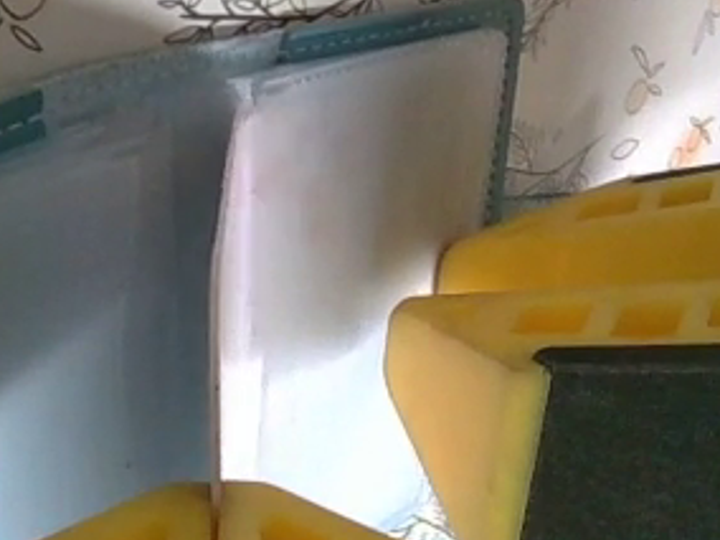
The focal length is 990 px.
Could you estimate how far the spot at pixel (138, 3) is from the camera (centimeters)? No need to be exact.

12 cm

Could you estimate how far the spot at pixel (13, 455) is from the camera (centimeters)? No need to be exact.

12 cm

Could you estimate how far the spot at pixel (82, 29) is from the camera (centimeters)? No need to be exact.

11 cm

Could you estimate how far the spot at pixel (419, 67) is from the camera (centimeters)? No need to be exact.

16 cm

Could you estimate how far the spot at pixel (6, 343) is from the camera (centimeters)? No need to be exact.

12 cm

